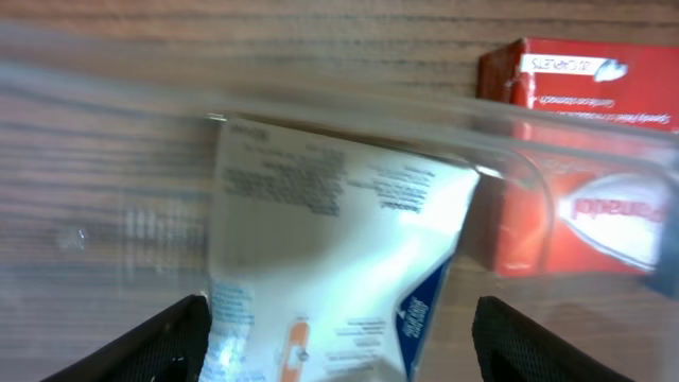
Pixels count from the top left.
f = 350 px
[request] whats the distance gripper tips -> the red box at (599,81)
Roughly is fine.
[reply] I'd put it at 12 centimetres.
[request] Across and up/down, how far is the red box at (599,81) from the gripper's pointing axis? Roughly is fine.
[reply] It's 9 centimetres right and 6 centimetres up in the gripper's frame.
